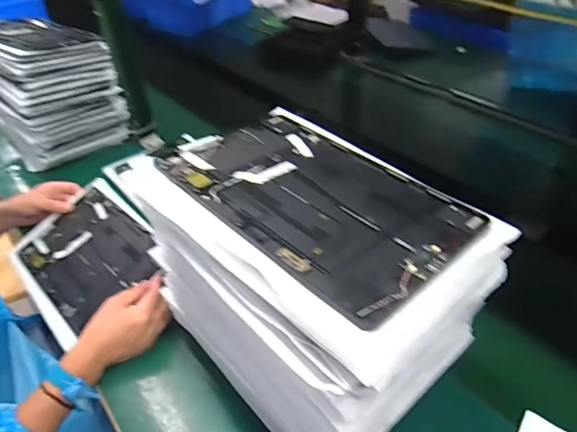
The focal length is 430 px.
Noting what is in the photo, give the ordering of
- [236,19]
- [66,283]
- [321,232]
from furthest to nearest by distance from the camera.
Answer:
1. [236,19]
2. [66,283]
3. [321,232]

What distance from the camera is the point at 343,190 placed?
15.17 inches

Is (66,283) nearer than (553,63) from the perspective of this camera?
Yes

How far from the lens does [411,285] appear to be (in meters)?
0.30

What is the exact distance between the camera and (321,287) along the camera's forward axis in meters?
0.29

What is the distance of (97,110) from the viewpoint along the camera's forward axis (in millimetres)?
902

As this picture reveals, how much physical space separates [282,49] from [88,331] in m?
1.18

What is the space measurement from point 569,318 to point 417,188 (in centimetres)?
88.3

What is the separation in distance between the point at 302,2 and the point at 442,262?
156.1 cm

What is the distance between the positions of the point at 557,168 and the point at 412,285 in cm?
92.5

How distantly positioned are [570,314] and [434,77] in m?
0.86

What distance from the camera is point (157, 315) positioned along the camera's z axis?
0.55 metres

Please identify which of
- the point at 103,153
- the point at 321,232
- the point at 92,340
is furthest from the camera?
the point at 103,153

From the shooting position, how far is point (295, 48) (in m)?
1.43

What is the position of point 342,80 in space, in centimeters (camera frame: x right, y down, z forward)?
(17.8, -44.9, 143.6)

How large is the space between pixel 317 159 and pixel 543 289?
920 mm

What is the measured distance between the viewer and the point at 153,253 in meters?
0.47

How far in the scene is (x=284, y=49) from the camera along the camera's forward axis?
144.0 centimetres

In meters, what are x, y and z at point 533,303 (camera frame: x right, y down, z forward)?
(0.612, 0.220, 1.107)

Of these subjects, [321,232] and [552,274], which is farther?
[552,274]

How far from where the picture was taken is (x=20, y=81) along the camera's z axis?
30.45 inches

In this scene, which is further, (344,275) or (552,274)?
(552,274)

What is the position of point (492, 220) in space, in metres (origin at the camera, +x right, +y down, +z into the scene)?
(0.166, 0.004, 0.359)
